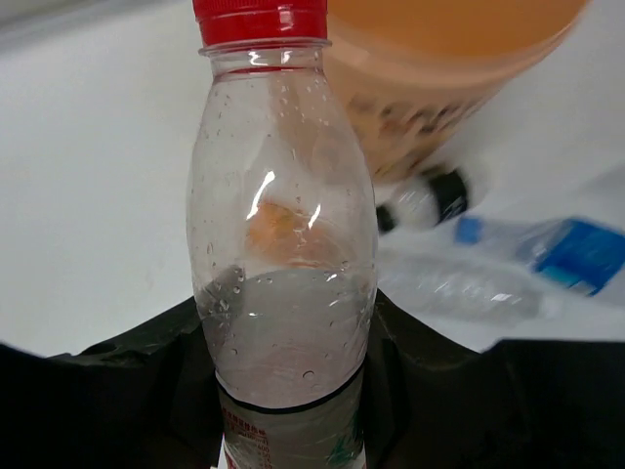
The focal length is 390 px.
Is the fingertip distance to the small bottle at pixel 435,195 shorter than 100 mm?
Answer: no
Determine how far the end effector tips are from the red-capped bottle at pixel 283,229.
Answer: about 6.2 cm
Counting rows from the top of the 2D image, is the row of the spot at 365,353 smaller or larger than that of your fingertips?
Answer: larger
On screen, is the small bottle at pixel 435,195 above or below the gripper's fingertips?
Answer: above
